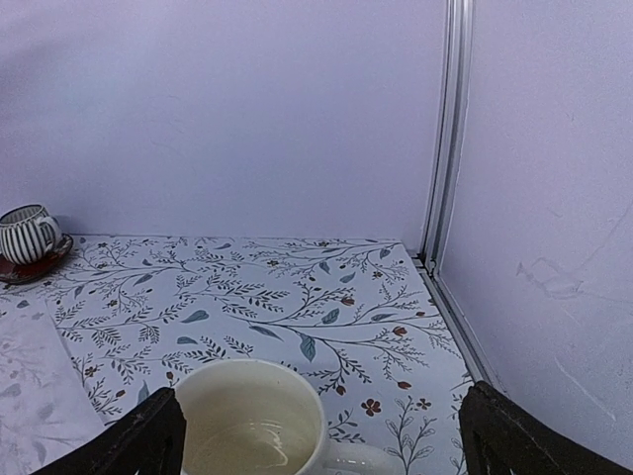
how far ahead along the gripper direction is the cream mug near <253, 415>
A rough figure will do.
Estimated 7 centimeters.
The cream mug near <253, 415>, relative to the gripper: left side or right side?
Left, as far as I can tell.
